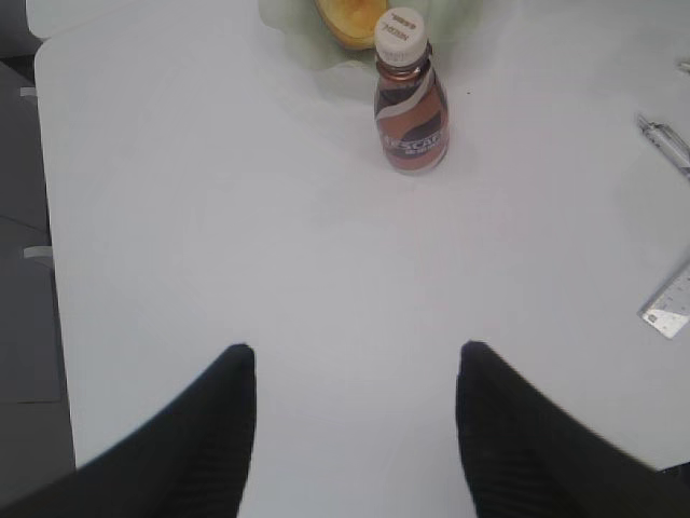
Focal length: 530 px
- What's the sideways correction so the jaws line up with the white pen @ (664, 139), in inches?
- Right: 10.0 inches
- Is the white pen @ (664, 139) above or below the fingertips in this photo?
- Above
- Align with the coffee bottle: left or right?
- Right
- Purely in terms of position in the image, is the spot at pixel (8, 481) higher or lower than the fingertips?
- Lower
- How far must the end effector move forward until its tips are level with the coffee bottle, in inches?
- Approximately 11.0 inches
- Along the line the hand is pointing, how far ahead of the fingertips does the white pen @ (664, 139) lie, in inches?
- Approximately 13.2 inches
